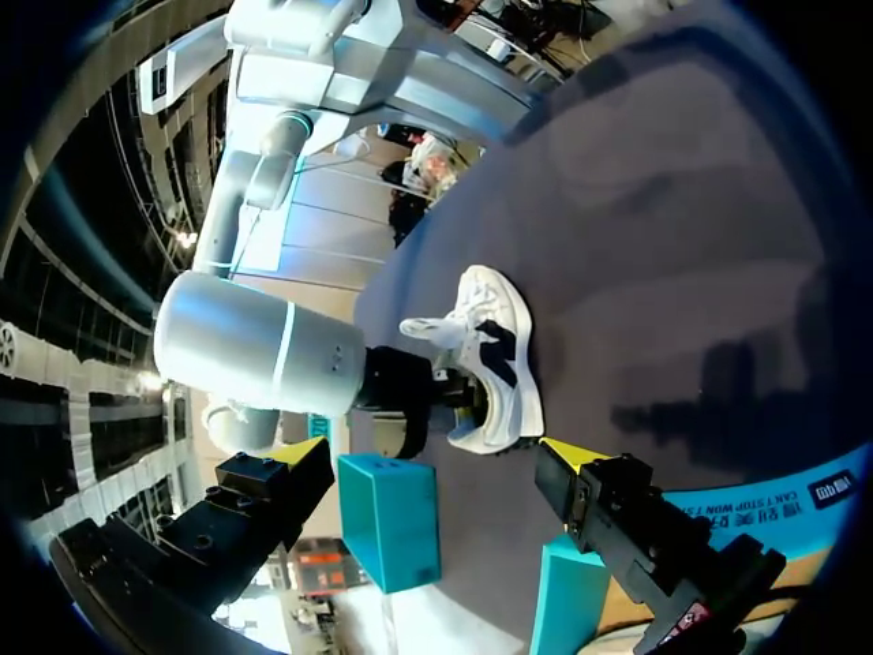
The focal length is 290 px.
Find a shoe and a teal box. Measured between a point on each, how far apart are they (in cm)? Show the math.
Shoe: pixel (486, 330), depth ≈ 37.3 cm
Teal box: pixel (386, 494), depth ≈ 50.7 cm
Gap in the image plane ≈ 36.3 cm
Depth gap = 50.7 − 37.3 = 13.4 cm
Total distance = √(gap in the image plane² + depth gap²) = √(36.3² + 13.4²) = 38.7 cm
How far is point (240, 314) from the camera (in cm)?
19.0
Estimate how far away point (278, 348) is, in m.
0.202
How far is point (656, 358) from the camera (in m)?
0.238
